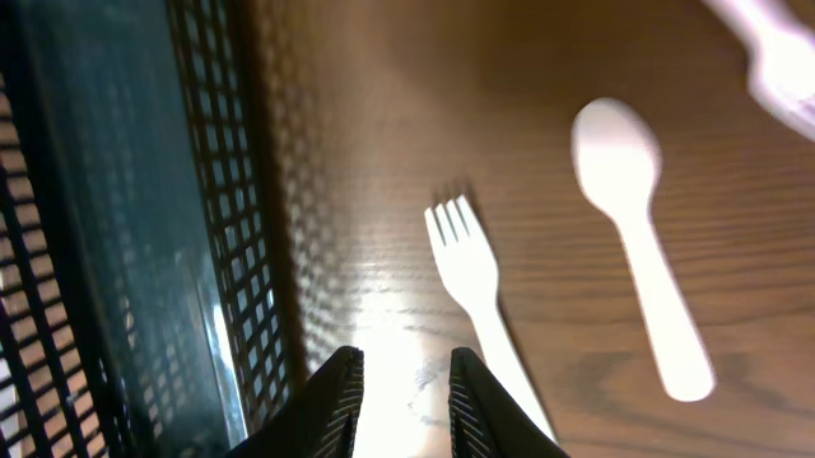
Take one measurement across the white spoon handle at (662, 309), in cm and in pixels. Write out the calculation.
Real size ≈ 2.1 cm
Opposite edges: (643, 317), (684, 302)
Apparent size = sqrt((684 - 643)^2 + (317 - 302)^2) = 44 px
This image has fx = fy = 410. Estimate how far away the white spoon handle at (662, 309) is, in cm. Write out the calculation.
Depth = focal length * real size / apparent size = 410 * 2.1 / 44 = 19.6 cm
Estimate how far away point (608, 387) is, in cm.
21.9
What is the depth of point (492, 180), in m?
0.20
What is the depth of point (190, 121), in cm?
16.6
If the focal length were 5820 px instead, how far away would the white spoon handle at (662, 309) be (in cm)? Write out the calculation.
Depth = focal length * real size / apparent size = 5820 * 2.1 / 44 = 277.8 cm
